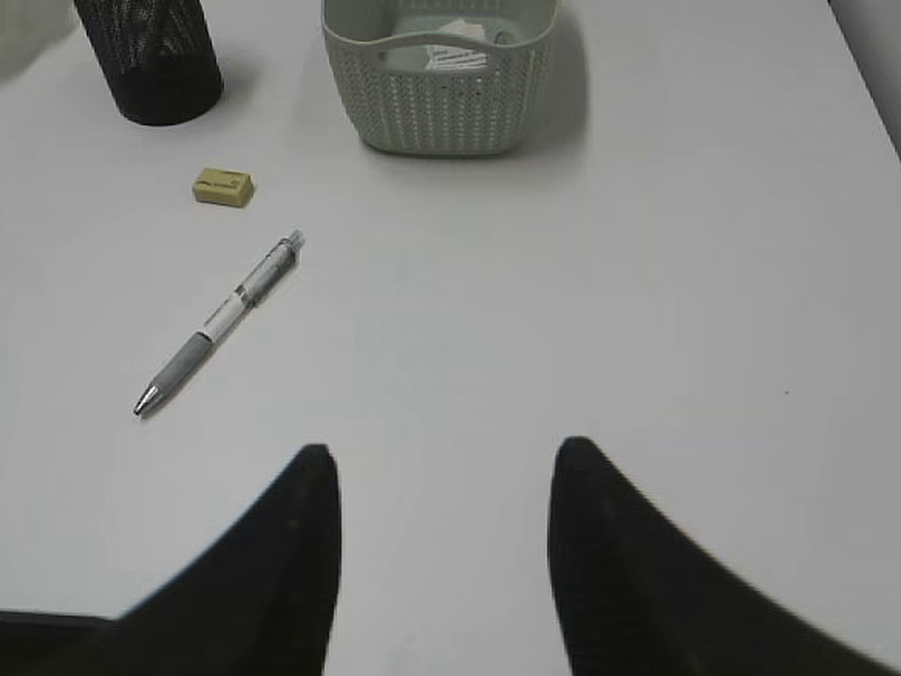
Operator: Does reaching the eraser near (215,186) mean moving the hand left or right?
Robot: left
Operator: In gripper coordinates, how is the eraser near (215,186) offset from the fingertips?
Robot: left 14.2 cm, down 3.8 cm and forward 39.2 cm
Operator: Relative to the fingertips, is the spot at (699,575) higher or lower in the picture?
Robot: lower
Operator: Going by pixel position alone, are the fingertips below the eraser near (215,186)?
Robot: yes
